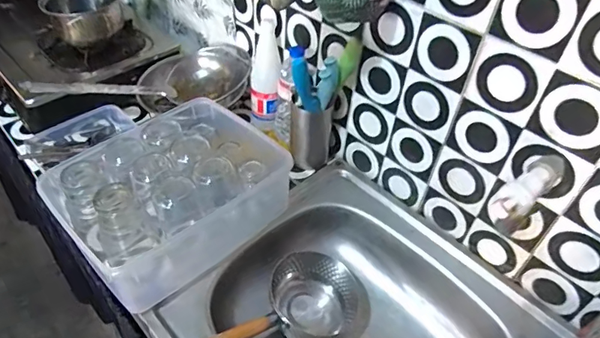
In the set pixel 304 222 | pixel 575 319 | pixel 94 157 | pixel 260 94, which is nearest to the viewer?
pixel 575 319

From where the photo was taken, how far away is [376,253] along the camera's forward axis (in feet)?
2.91

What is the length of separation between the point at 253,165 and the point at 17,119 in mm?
618

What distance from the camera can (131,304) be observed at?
68.7cm

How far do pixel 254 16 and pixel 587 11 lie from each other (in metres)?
0.65

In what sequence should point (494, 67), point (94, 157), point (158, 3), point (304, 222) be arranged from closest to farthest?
point (494, 67) → point (94, 157) → point (304, 222) → point (158, 3)

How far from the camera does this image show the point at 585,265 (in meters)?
0.66

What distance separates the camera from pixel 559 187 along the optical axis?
2.071 feet

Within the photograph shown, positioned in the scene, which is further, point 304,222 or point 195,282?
point 304,222

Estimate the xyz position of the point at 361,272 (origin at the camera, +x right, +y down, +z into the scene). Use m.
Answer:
(0.125, 0.211, 0.902)

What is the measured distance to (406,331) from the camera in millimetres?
826

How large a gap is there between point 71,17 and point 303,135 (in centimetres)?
56.7

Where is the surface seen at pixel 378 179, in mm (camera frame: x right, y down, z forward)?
(165, 22, 925)

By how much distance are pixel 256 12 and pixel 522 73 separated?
1.871 ft

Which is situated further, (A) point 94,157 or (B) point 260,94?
(B) point 260,94

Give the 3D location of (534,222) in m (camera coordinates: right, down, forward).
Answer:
(0.363, 0.082, 0.689)

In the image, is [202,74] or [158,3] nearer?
[202,74]

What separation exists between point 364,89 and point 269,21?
0.25 metres

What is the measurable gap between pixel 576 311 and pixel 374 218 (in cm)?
36.8

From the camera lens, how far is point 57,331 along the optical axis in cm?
152.1

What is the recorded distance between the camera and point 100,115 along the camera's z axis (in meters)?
1.02

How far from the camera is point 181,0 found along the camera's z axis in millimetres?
1203

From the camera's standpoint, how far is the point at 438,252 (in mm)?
865
